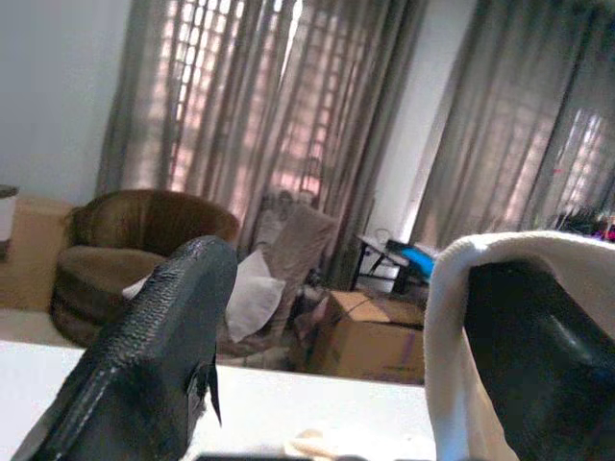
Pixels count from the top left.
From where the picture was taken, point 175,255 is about 8.5 cm away.
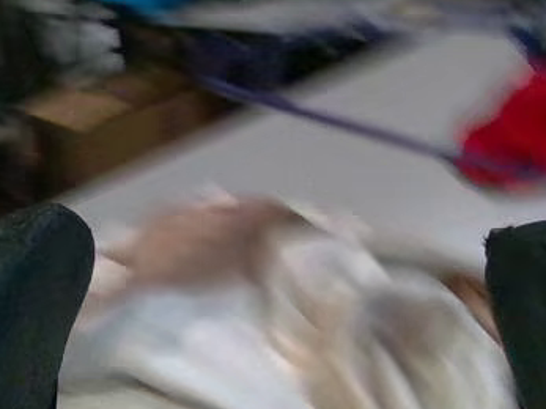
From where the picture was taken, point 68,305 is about 9.5 cm away.
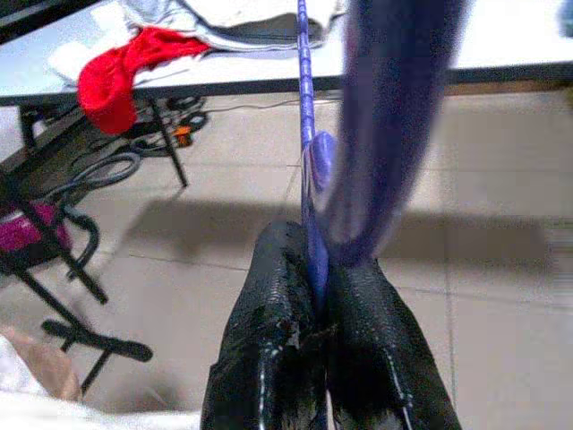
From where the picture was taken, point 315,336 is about 6.2 cm away.
